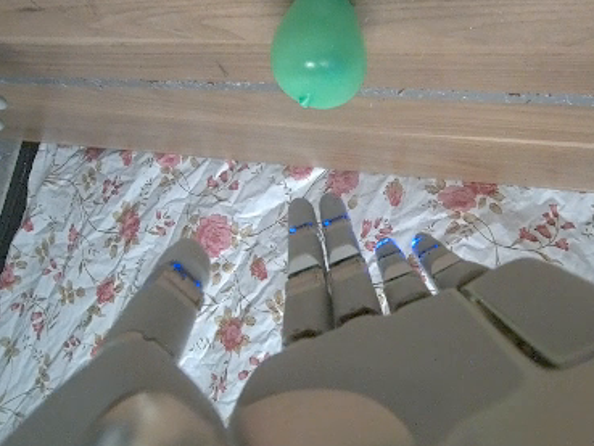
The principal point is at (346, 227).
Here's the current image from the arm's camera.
Question: Where in 3D space is the green ball, relative to the camera? Use the camera axes x right, y down, z forward and give the answer in millimeters.
Answer: -18, -103, 246

